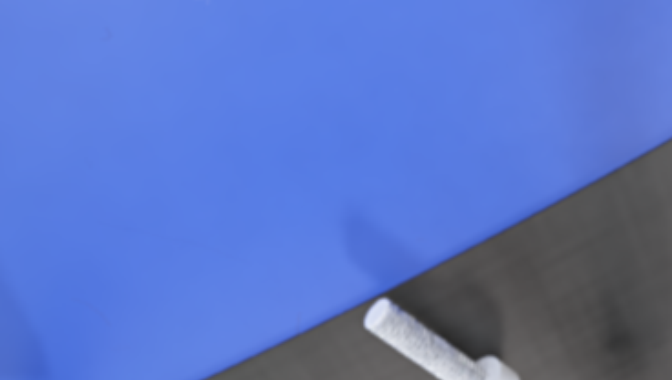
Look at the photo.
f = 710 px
How far do you reckon the surface at (273, 243) is from the surface at (231, 194)?

~11 mm

How far do you reckon the surface at (634, 300) is from the surface at (367, 159)?

~58 mm

How far do you reckon the surface at (201, 245) is from the surface at (245, 112)?

~25 mm

Along the viewing direction, how far away is the surface at (634, 300)?

~125 mm

